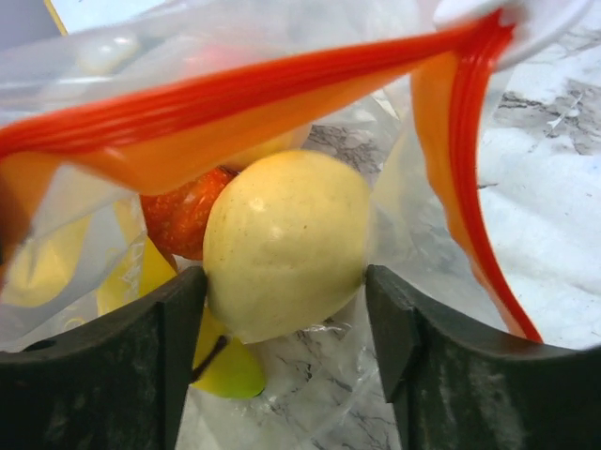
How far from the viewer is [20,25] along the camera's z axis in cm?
44.7

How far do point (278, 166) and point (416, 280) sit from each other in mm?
88

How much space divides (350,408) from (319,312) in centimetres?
5.3

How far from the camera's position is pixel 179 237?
0.161 meters

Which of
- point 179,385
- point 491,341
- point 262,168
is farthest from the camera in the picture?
point 262,168

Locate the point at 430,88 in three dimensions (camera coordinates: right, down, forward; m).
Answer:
(0.034, -0.037, 0.098)

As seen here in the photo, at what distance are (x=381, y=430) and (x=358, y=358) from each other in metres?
0.031

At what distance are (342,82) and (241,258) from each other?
71 mm

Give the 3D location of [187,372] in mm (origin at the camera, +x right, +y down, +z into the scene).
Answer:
(-38, 48, 122)

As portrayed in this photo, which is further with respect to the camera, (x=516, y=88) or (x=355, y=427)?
(x=516, y=88)

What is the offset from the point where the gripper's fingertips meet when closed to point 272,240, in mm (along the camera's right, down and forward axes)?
(-3, -13, -21)

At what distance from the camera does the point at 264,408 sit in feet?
0.583

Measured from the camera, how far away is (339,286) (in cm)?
14.1

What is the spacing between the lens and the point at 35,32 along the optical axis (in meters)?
0.457

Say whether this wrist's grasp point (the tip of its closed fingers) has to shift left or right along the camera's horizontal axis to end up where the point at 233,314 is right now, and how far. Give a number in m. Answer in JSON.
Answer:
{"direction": "left", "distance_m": 0.019}

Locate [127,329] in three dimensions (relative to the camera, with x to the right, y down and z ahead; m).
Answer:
(-0.039, 0.023, 0.083)

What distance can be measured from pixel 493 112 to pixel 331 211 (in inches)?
4.97

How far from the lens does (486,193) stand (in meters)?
0.180

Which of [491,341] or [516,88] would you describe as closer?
[491,341]

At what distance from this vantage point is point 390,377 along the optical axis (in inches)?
4.42

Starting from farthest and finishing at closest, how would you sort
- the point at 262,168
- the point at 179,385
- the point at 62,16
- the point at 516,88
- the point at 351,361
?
the point at 62,16
the point at 516,88
the point at 351,361
the point at 262,168
the point at 179,385

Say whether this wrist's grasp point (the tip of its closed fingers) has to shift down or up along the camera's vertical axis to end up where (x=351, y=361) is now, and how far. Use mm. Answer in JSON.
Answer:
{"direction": "down", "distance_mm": 44}

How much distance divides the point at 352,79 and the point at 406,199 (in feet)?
0.400

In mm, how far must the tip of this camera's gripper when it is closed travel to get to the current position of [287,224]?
28

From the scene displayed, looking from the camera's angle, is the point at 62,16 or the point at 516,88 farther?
the point at 62,16

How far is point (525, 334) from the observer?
145 mm

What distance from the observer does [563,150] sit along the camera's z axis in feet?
0.572
